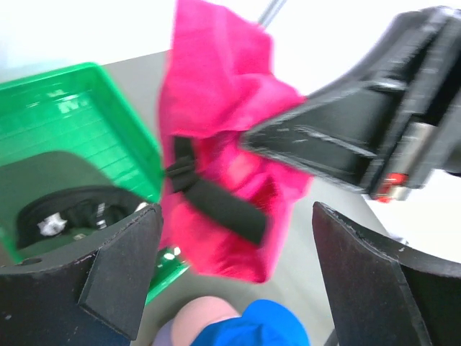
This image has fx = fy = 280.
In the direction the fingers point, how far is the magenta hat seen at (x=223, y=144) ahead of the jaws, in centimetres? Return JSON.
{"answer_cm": 4.6}
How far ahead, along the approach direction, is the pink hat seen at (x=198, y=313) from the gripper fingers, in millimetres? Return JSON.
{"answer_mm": 21}
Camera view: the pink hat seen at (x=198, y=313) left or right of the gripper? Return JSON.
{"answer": "left"}
